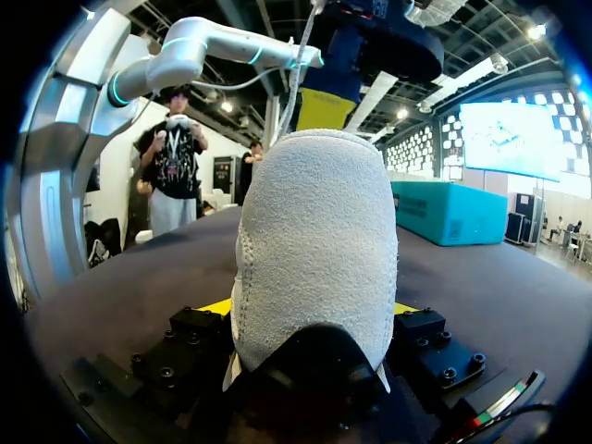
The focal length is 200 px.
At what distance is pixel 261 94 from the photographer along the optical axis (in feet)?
16.370

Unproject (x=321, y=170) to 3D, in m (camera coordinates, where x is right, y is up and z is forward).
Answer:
(0.005, 0.021, 0.069)

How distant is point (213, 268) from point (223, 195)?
4.143 metres

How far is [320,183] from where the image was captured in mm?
68

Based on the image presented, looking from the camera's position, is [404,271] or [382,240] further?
[404,271]

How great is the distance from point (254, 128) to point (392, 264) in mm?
7091

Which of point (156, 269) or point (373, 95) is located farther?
point (373, 95)

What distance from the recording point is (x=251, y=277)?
0.066 m

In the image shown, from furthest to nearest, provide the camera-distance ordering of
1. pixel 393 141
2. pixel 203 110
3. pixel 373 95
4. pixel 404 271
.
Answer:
pixel 393 141 → pixel 373 95 → pixel 203 110 → pixel 404 271

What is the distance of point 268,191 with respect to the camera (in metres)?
0.069

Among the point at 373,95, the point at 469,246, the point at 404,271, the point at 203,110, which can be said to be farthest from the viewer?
the point at 373,95

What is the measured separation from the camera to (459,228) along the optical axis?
347mm

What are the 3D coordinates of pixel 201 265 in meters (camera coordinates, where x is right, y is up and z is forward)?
(-0.149, -0.054, 0.238)

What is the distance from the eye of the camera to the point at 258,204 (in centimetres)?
7.0

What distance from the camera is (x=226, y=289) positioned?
0.189m

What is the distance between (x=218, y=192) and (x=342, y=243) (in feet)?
14.496

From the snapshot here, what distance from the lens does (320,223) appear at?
0.065m

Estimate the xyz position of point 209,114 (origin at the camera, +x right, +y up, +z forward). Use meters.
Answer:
(-2.931, 3.342, 4.511)

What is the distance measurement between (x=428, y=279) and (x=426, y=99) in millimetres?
6621

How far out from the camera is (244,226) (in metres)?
0.073

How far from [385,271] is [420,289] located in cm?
17.2

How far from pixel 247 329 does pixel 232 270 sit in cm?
18.9

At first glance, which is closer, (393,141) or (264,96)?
(264,96)
